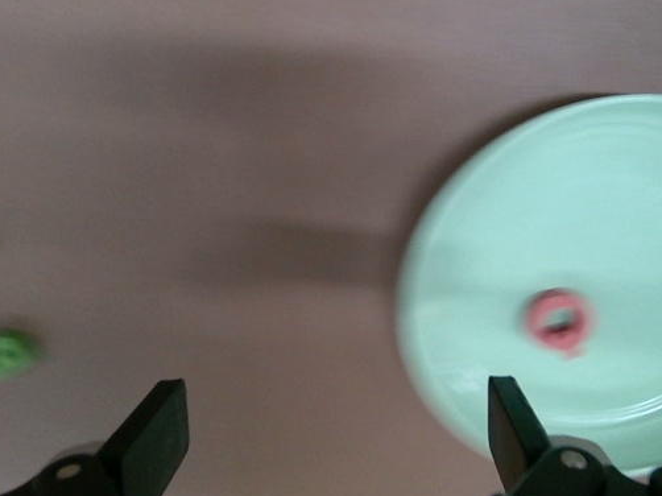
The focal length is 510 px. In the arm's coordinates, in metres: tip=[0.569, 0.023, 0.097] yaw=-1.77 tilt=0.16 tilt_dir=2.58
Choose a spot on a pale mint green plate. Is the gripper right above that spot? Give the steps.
Pale mint green plate: at (641, 203)
Spot straight below the gripper: (359, 264)
Error right in the picture ≈ 0.135 m
Error up in the picture ≈ 0.033 m
Picture right, in the arm's axes = (cos(yaw), sin(yaw)) = (cos(-1.77), sin(-1.77)) = (-0.198, -0.980)
Picture up, in the arm's axes = (-sin(yaw), cos(yaw)) = (0.980, -0.198)
Move = error right × picture right + error up × picture up = 0.135 × (-0.198, -0.980) + 0.033 × (0.980, -0.198) = (0.006, -0.139) m
Target = tip + move = (0.569, 0.023) + (0.006, -0.139) = (0.575, -0.116) m
Length of the move = √(0.006² + (-0.139)²) = 0.139 m
Lined up (within 0.02 m)? 0.139 ≥ 0.02, so no
